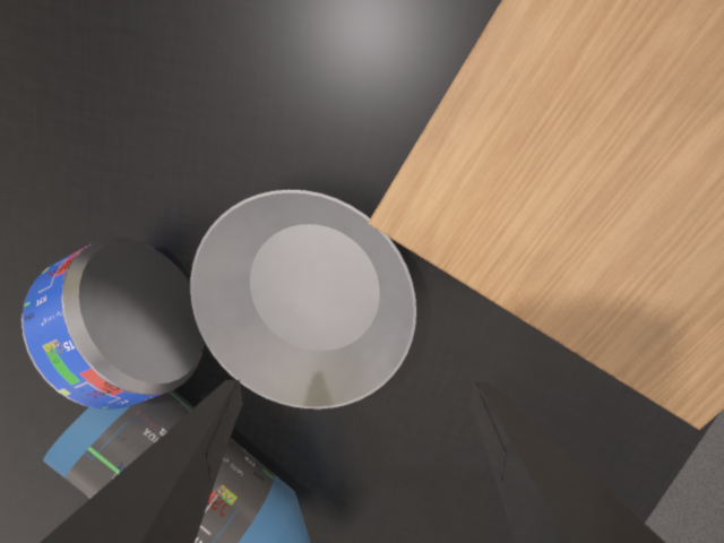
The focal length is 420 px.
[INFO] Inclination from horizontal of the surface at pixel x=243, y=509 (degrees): 65 deg
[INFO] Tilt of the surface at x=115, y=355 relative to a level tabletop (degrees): 90 deg
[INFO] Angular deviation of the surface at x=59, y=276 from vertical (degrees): 39 deg
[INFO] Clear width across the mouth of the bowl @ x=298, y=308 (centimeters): 12 centimeters
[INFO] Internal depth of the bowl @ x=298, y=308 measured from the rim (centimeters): 3 centimeters
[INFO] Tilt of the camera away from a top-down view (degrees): 20 deg
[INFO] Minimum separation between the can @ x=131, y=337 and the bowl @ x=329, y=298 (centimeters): 1 centimeter
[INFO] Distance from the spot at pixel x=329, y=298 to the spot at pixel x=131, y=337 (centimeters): 10 centimeters
